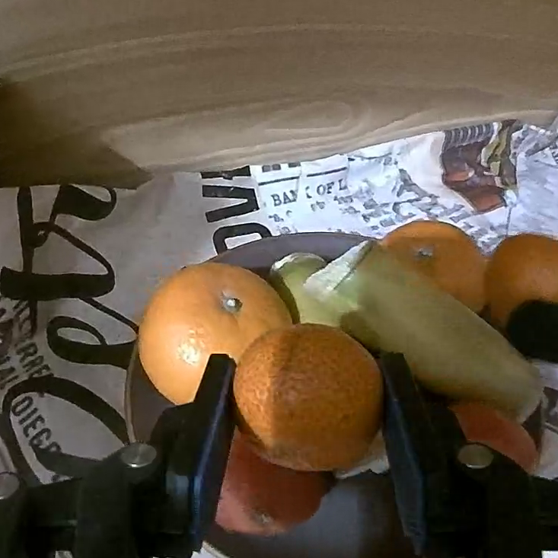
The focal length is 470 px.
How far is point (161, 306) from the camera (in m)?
0.176
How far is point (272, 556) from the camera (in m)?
0.144
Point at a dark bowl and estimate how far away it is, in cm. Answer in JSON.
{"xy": [330, 556], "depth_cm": 14.9}
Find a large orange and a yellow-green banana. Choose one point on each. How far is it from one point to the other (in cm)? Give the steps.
Large orange: at (209, 331), depth ≈ 17.2 cm
Yellow-green banana: at (429, 335), depth ≈ 17.9 cm
Gap in the image plane ≈ 8.5 cm
Depth gap = 17.9 − 17.2 = 0.7 cm
Distance = √(gap in the image plane² + depth gap²) = √(8.5² + 0.7²) = 8.5 cm
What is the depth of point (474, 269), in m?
0.220
